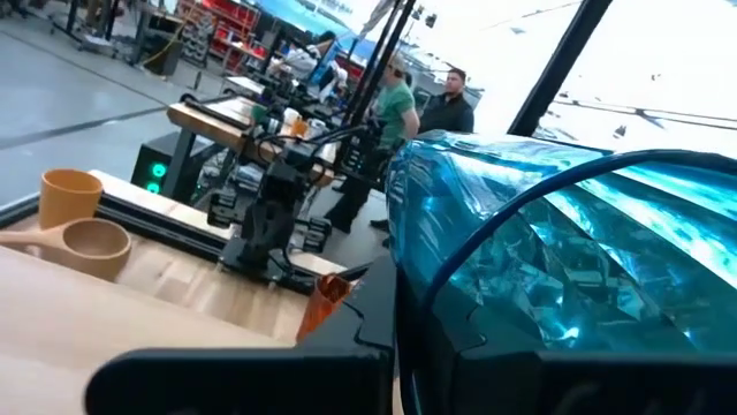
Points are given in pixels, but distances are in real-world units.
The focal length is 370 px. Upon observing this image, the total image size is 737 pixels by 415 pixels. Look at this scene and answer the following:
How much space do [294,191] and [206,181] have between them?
2.50m

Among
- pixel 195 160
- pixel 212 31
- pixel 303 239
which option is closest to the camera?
pixel 303 239

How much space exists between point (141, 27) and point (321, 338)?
614.2 centimetres

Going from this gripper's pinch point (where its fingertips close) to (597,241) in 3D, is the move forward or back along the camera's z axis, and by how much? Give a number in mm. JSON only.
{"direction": "forward", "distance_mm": 27}

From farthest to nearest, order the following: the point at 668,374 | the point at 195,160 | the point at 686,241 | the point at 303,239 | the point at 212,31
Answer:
the point at 212,31 → the point at 195,160 → the point at 303,239 → the point at 686,241 → the point at 668,374

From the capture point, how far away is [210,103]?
192.3 cm

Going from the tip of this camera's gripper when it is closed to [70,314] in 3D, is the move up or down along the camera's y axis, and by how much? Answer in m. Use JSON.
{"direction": "down", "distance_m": 0.072}

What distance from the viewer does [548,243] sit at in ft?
0.46

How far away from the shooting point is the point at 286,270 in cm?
77.7

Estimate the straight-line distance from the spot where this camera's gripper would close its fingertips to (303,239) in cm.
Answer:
50.1

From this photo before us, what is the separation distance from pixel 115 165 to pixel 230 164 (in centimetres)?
83.5

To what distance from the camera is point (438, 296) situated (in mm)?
78

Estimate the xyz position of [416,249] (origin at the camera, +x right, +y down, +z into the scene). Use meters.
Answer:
(0.012, 0.010, 0.096)

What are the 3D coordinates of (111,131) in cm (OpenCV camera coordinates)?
(-224.0, -67.6, 318.4)

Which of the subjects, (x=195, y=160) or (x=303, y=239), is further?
(x=195, y=160)

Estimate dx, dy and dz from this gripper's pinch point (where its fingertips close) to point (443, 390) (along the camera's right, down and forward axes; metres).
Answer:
(0.003, 0.013, -0.043)

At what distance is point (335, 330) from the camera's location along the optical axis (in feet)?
0.21

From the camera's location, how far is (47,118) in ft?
9.48

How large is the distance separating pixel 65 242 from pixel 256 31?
5089mm

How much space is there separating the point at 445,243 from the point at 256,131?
1.79 meters

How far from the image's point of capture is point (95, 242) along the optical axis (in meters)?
0.56

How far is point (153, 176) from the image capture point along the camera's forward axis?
2061 millimetres

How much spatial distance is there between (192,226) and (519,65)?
4.72 m

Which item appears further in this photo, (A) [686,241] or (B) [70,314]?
(B) [70,314]

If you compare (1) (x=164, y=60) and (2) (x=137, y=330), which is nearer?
(2) (x=137, y=330)

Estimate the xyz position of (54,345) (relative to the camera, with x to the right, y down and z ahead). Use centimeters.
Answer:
(-25.1, 10.7, 29.3)

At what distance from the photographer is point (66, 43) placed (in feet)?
15.27
